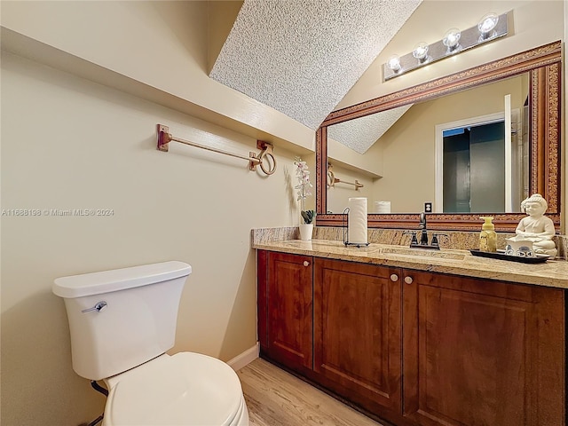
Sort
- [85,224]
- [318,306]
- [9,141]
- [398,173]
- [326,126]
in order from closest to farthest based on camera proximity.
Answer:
[9,141]
[85,224]
[318,306]
[398,173]
[326,126]

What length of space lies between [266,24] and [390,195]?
1.34 m

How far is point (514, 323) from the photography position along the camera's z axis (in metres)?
0.92

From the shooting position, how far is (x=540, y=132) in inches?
51.7

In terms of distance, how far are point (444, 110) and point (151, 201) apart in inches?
73.3

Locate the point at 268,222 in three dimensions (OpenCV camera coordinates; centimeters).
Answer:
(-12, 7, 196)

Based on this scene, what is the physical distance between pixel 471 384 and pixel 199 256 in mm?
1420

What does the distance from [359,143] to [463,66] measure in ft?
2.53

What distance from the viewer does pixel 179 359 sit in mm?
1021

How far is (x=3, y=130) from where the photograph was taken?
919 mm

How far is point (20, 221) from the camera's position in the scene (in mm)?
961

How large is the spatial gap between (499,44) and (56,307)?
2.56m

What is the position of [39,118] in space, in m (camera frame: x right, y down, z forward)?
(-0.96, -0.37, 0.99)

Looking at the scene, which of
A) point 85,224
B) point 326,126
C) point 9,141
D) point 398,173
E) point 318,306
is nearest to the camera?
point 9,141

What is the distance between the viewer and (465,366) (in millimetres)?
1018

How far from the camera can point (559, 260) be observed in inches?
45.8

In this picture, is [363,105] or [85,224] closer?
[85,224]

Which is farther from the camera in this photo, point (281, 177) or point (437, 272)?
point (281, 177)

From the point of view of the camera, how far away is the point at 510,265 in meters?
1.04

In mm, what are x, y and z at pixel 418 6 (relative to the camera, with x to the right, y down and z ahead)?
(912, -1399, 1716)

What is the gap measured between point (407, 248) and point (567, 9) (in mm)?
1397

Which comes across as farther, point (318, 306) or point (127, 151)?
point (318, 306)

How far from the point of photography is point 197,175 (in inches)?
59.2
